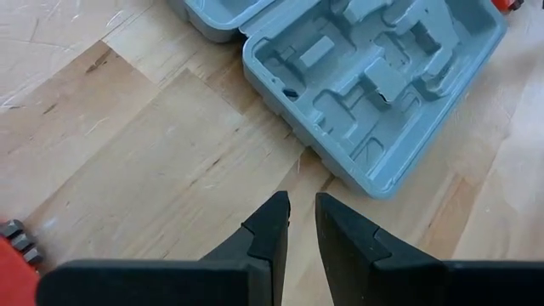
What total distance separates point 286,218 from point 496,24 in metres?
0.26

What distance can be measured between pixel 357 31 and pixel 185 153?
0.14m

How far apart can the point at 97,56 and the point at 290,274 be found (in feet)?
0.53

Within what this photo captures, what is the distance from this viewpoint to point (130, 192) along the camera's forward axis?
0.466 ft

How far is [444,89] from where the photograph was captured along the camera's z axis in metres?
0.20

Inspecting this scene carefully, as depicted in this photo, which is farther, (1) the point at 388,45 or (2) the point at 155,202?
(1) the point at 388,45

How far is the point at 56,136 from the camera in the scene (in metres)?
0.14

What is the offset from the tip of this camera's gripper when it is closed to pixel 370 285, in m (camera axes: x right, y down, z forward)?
(0.010, 0.008, -0.053)

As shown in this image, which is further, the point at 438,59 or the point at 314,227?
the point at 438,59

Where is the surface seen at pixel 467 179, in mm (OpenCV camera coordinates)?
(150, 19, 211)

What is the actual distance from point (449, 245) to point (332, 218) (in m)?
0.16

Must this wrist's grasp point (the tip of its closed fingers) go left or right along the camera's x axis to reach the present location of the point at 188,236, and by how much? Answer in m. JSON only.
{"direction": "left", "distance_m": 0.056}

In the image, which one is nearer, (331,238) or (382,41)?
(331,238)

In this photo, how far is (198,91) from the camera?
0.16 meters

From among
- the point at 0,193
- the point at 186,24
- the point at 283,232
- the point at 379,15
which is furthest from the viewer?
the point at 379,15

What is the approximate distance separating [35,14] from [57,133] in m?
0.07

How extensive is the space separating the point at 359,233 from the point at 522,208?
0.779 ft

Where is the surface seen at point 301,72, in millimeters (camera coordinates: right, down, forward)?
(17, -52, 174)

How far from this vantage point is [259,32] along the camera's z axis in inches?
6.18

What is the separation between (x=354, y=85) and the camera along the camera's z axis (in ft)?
0.61

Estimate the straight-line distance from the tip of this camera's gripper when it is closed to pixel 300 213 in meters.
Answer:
0.06

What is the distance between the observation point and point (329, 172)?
0.18m

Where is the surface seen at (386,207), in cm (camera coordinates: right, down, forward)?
(7.5, 3.5, 18.5)

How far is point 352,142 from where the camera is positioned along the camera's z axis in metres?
0.18

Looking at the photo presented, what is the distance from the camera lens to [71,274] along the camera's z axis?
35mm

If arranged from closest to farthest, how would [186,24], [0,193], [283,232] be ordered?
[283,232]
[0,193]
[186,24]

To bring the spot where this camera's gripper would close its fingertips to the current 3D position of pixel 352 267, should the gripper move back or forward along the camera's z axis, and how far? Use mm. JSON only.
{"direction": "back", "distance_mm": 44}
